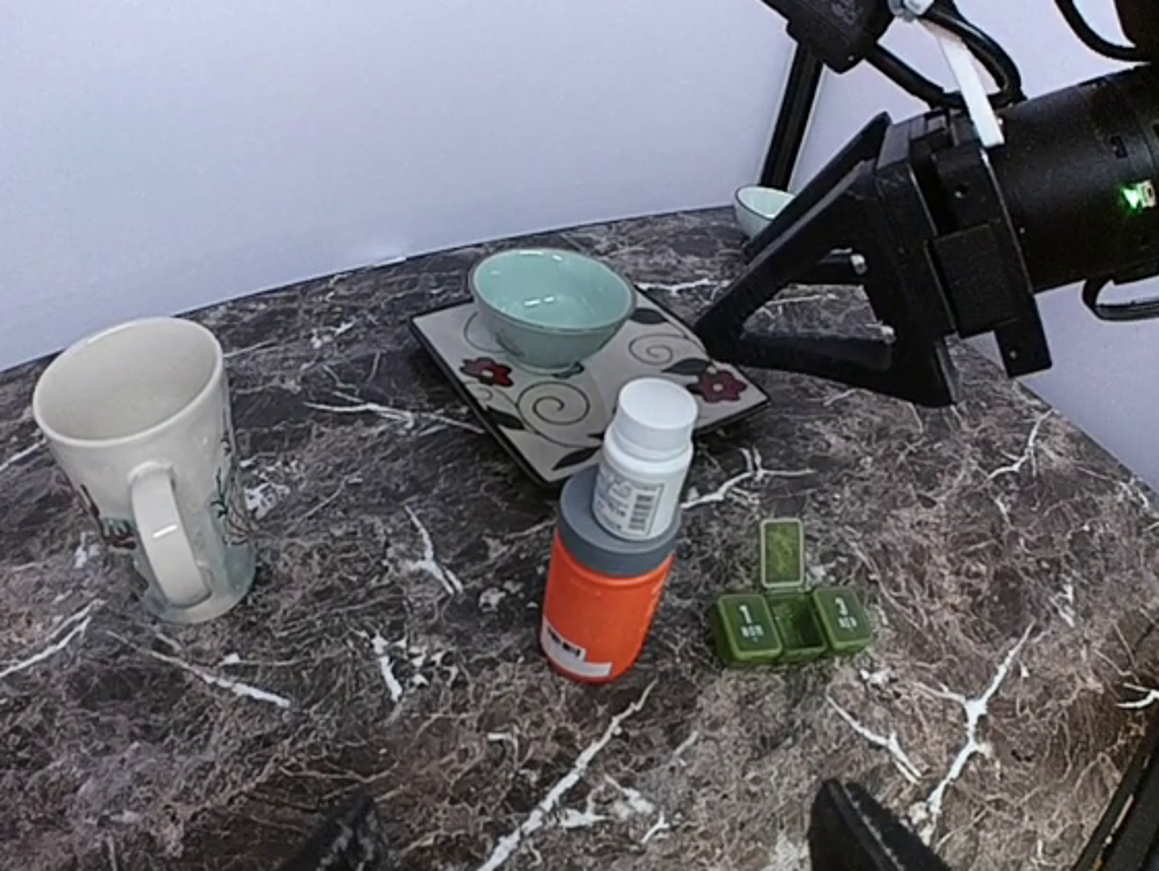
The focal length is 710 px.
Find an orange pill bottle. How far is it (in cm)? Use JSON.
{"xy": [605, 578], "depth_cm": 28.7}
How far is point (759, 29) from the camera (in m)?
0.749
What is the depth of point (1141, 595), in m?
0.447
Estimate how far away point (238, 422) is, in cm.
44.5
